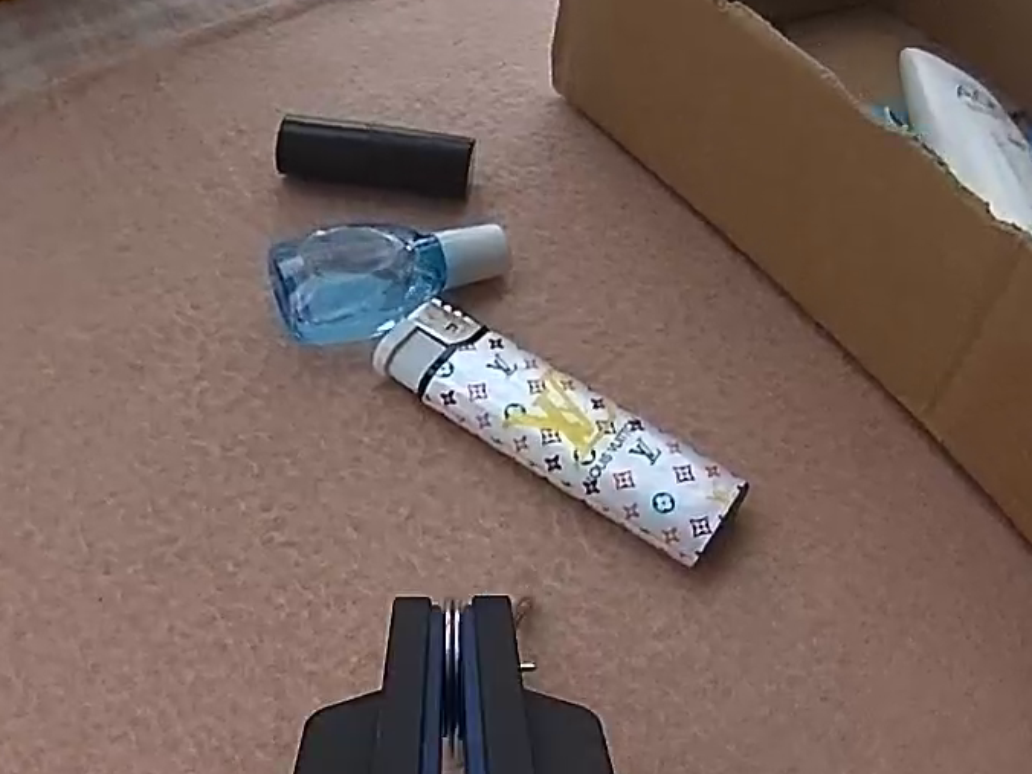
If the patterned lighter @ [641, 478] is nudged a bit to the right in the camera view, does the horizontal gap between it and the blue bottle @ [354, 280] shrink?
no
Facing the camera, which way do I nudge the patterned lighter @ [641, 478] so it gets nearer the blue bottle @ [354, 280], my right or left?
right
